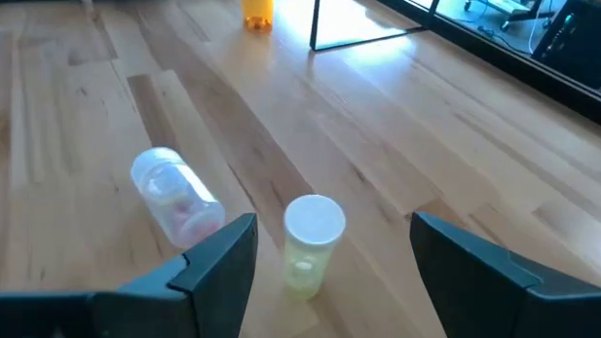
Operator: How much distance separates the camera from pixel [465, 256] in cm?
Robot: ~7.4cm
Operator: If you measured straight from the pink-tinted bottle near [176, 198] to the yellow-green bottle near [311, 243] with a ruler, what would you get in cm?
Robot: ~9.1cm
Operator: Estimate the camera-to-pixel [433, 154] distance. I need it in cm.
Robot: ~26.7cm
